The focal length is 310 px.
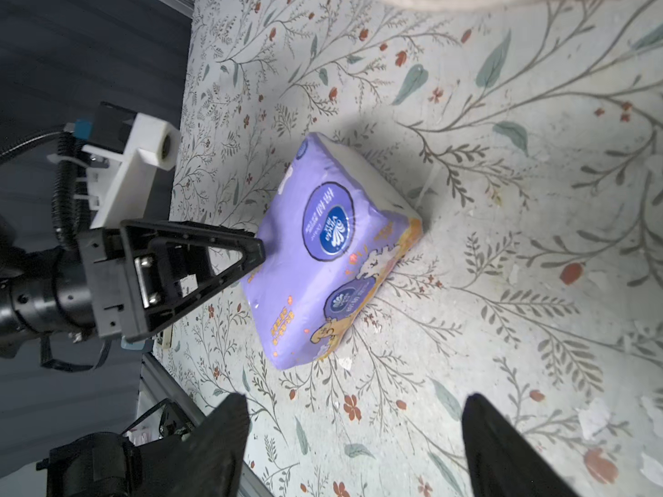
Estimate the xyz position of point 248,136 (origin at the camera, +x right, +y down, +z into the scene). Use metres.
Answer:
(-0.105, -0.136, 0.404)

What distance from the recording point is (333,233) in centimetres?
18.3

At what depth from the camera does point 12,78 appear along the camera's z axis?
21.43 inches

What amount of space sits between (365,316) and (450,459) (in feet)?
0.33

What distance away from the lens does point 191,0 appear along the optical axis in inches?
26.71

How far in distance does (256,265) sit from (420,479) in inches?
6.60

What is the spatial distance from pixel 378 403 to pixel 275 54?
37.1 centimetres

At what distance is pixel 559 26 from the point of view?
0.15 m

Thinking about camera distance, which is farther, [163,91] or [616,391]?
[163,91]

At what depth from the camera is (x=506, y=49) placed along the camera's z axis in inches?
6.69

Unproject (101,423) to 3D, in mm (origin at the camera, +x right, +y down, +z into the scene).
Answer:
(-449, 322, 659)

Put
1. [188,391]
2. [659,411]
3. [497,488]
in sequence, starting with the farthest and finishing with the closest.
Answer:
[188,391] → [659,411] → [497,488]

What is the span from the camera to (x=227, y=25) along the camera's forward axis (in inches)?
19.23

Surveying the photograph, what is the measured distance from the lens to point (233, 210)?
420mm

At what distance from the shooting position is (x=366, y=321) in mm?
236

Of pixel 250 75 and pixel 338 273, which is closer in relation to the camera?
pixel 338 273

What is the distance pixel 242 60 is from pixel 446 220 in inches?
15.50

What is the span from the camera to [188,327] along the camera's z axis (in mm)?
507

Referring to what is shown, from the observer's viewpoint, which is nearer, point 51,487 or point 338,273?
point 338,273

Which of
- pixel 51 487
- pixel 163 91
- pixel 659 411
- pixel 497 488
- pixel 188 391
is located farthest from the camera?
pixel 163 91

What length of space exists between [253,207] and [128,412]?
57.5 cm

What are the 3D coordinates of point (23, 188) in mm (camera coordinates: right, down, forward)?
(-515, -96, 562)

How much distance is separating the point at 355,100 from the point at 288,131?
10.1 cm
